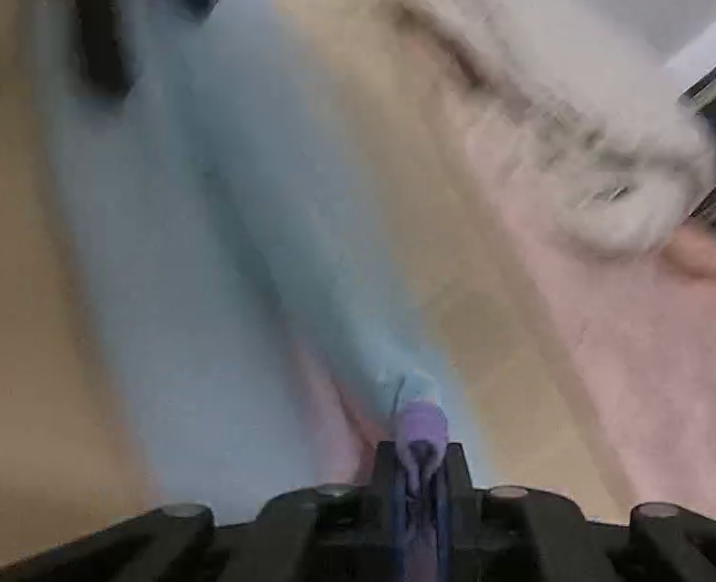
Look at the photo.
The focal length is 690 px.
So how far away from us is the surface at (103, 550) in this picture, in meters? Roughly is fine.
About 0.08 meters.

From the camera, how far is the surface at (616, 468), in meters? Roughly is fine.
About 0.30 meters.

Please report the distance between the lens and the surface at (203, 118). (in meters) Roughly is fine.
About 0.23 meters.

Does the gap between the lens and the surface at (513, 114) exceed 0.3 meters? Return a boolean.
True

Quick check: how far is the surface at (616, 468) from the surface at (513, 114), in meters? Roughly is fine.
About 0.27 meters.

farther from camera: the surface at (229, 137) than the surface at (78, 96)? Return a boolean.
True

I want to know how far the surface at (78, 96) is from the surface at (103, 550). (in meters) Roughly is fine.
About 0.15 meters.

